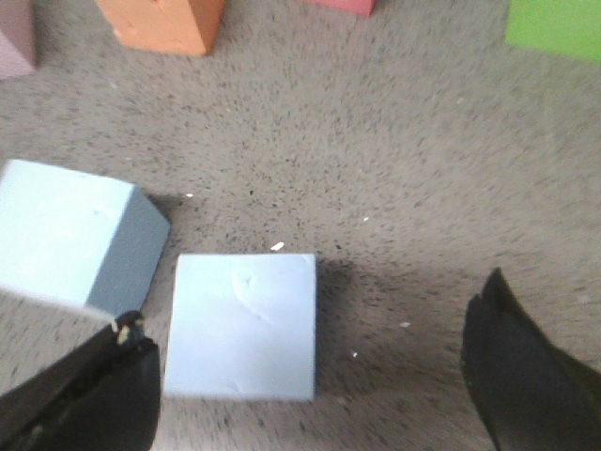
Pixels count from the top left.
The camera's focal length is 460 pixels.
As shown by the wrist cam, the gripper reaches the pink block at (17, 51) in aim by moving up.
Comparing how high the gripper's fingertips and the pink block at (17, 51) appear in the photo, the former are lower.
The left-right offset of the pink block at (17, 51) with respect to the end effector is 17 centimetres left.
